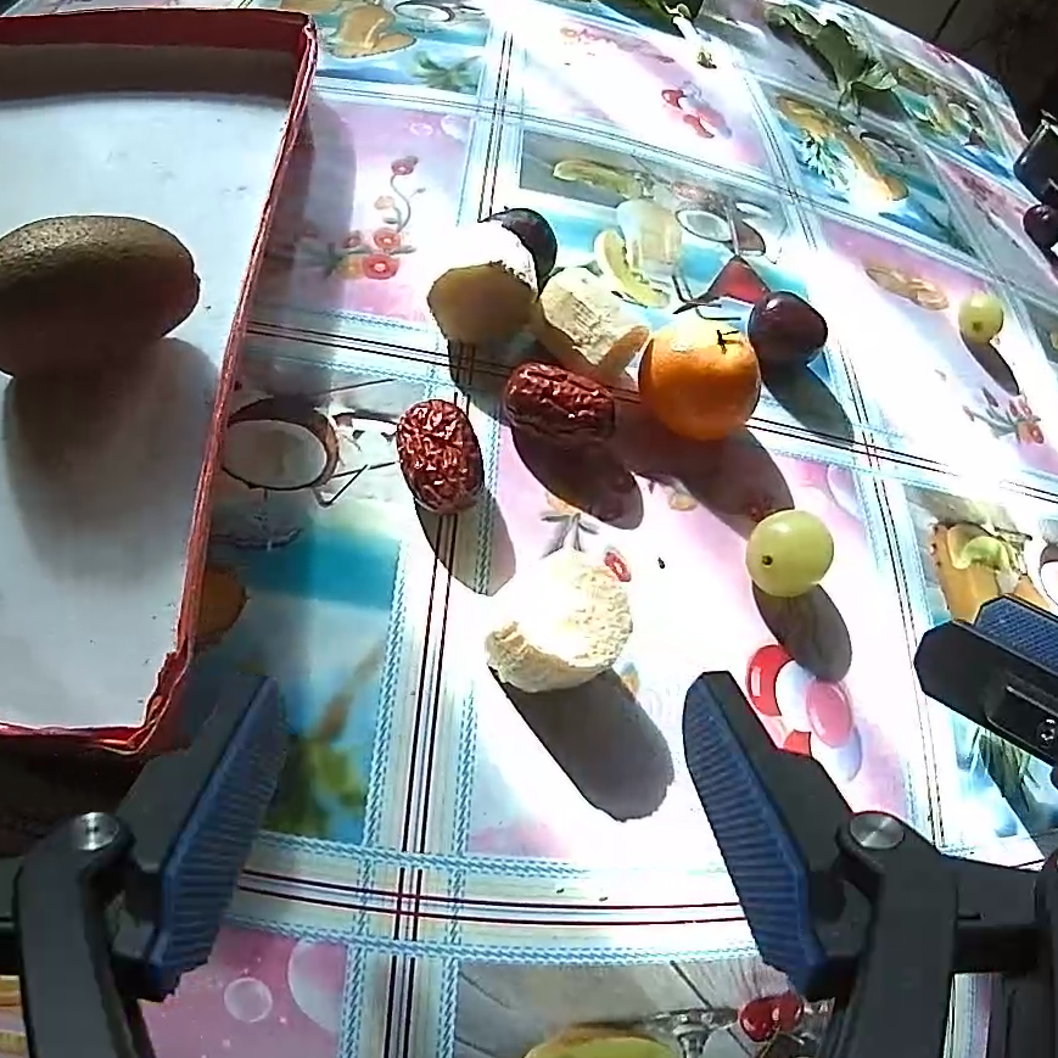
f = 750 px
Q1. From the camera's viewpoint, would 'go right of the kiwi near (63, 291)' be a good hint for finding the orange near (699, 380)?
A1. yes

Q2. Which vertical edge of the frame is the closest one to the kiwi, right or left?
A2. left

